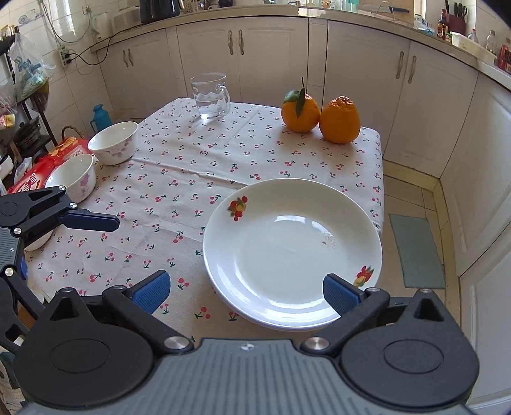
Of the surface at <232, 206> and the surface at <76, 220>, the surface at <232, 206> is lower.
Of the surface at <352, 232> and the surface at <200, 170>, the surface at <352, 232> is higher.
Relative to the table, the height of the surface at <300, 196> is 1 inch.
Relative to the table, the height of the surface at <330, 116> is 2 inches.
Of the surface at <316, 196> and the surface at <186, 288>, the surface at <186, 288> is lower.
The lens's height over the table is 9 inches.
